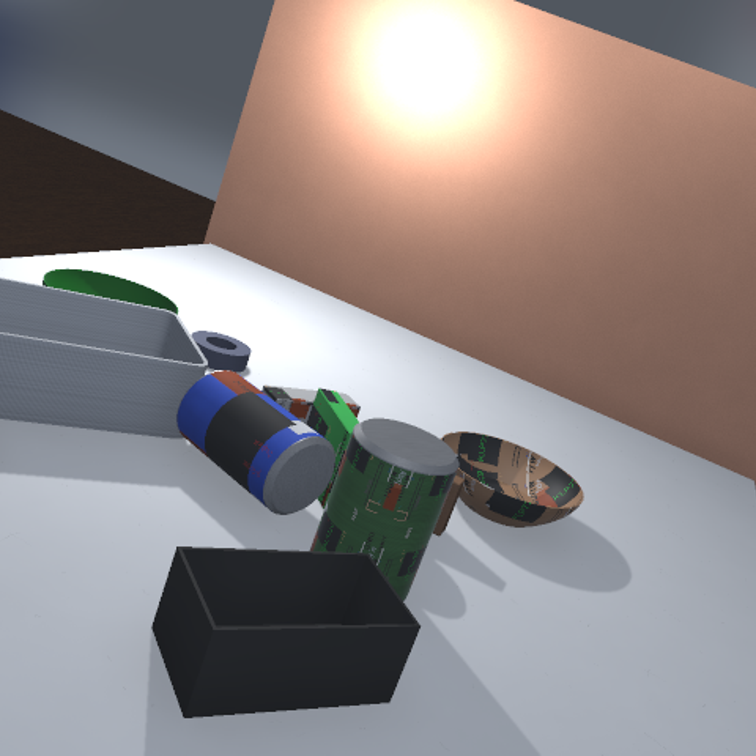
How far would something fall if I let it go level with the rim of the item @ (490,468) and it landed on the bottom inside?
about 3 cm
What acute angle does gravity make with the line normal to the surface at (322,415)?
about 90 degrees
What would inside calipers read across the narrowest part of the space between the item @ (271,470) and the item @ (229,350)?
about 16 cm
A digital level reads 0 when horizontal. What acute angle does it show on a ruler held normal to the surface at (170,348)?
about 1 degree
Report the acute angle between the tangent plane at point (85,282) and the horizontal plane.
about 76 degrees
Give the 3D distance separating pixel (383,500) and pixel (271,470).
about 11 cm
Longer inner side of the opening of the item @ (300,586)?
about 12 cm
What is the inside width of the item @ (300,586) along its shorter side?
about 7 cm
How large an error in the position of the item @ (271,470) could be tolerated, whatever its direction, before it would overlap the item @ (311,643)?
about 12 cm
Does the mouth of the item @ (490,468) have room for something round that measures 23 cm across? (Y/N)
N
